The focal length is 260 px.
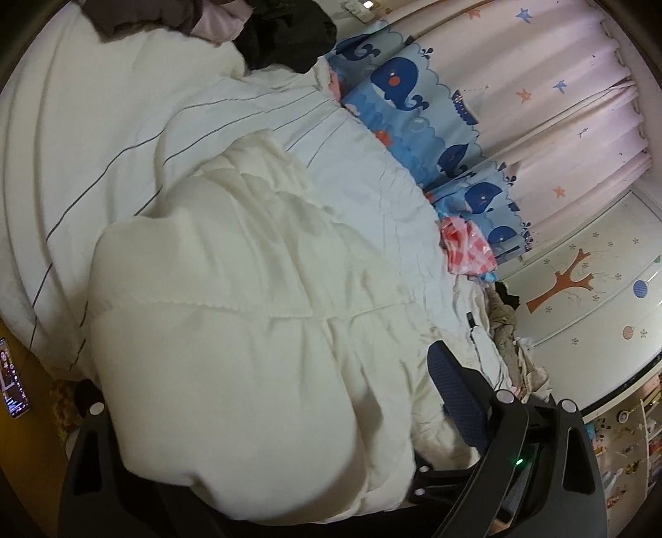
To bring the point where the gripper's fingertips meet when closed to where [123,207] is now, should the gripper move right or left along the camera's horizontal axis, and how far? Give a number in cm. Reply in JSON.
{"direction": "left", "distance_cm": 15.1}

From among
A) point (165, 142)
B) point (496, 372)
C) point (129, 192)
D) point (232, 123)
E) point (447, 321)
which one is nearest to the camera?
point (129, 192)

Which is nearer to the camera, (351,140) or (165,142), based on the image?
(165,142)

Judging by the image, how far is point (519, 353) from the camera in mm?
1035

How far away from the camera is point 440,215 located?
3.546ft

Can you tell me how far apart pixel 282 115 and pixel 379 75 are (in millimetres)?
614

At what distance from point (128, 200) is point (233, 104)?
32.5 cm

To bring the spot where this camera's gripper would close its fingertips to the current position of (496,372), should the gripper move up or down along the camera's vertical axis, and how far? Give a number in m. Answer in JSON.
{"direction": "down", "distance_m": 0.333}

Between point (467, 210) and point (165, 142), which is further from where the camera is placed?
point (467, 210)

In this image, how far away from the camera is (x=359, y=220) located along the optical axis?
536mm

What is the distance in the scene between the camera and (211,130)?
0.865 feet

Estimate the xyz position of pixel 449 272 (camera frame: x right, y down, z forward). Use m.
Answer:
(0.466, -0.022, 0.935)

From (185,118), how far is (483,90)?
4.005 ft

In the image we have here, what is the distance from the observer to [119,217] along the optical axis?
0.425ft

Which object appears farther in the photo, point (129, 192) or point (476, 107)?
point (476, 107)

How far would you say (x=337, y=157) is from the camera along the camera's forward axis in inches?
24.36

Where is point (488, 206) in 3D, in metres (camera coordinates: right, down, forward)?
(0.797, -0.364, 1.094)

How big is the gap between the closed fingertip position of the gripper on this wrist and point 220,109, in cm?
38.8

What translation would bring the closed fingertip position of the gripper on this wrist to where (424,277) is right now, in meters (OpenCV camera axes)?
(0.254, -0.037, 0.542)

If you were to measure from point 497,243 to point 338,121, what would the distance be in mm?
1224

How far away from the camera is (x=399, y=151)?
1051 millimetres

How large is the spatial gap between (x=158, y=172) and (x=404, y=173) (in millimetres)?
999

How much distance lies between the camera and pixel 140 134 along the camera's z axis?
0.512 ft

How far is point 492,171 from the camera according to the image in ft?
3.191

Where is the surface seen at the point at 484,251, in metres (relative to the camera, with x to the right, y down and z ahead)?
(0.761, -0.130, 1.112)

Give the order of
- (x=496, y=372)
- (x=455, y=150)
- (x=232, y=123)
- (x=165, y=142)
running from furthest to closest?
(x=455, y=150) > (x=496, y=372) > (x=232, y=123) > (x=165, y=142)

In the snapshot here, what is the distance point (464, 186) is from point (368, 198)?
0.714m
